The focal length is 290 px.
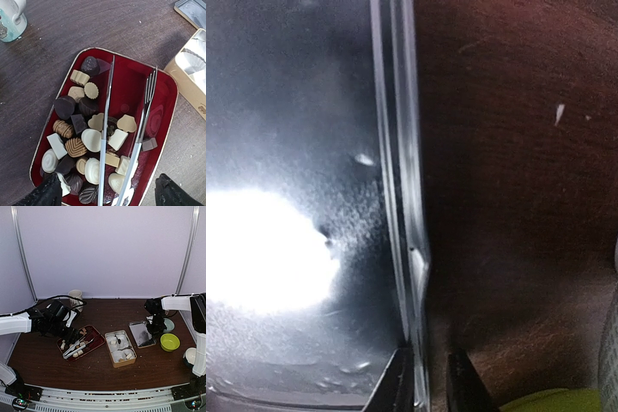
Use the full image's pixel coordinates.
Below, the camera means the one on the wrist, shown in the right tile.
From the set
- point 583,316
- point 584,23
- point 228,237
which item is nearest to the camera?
point 584,23

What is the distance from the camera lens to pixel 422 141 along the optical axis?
63 mm

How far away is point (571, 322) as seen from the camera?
0.309 feet

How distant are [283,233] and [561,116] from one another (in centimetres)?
7.6

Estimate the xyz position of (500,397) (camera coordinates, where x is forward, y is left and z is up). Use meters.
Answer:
(0.116, -0.042, -0.094)

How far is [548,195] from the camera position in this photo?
0.230 ft

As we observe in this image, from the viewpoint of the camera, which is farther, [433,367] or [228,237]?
[433,367]

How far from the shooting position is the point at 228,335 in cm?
8.7

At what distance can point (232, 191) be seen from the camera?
0.217ft

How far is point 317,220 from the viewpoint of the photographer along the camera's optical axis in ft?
0.230

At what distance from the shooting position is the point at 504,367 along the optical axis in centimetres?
10.3

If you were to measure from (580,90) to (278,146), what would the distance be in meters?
0.073

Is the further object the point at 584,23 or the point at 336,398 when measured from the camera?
the point at 336,398

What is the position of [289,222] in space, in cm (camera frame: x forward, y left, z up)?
(7.0, 3.1, -0.4)

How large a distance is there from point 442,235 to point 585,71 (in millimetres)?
55

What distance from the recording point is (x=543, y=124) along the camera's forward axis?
0.203 feet

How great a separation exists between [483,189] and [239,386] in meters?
0.136
